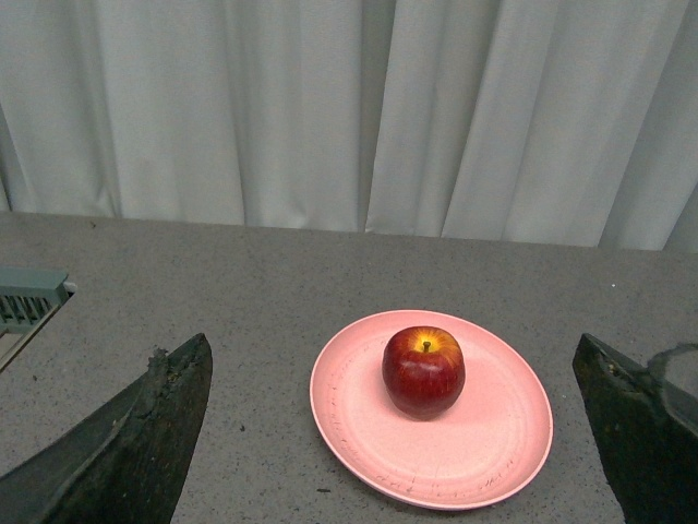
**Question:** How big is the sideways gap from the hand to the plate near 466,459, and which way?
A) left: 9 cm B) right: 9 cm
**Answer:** B)

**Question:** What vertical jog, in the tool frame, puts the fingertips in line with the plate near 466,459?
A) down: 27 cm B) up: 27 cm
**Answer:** A)

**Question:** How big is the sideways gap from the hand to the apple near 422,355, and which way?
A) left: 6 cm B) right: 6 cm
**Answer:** B)

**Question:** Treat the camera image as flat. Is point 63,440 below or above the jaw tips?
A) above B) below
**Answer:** B)

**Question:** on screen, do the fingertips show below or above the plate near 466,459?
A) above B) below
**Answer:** A)

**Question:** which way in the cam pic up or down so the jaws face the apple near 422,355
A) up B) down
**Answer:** B)

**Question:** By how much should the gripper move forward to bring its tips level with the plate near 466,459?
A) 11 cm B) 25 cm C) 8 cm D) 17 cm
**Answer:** D)

